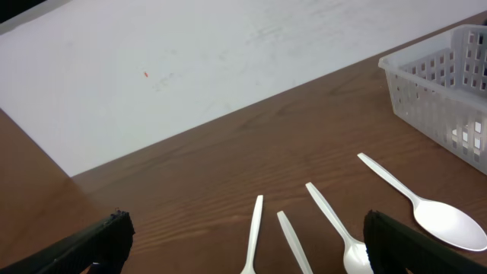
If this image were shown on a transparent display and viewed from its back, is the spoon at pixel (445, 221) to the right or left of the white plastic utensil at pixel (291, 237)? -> Left
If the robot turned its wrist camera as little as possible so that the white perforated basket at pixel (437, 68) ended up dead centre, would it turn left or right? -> Right
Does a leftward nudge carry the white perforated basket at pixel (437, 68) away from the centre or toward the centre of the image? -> Toward the centre
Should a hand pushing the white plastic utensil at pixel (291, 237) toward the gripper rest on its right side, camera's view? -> Yes
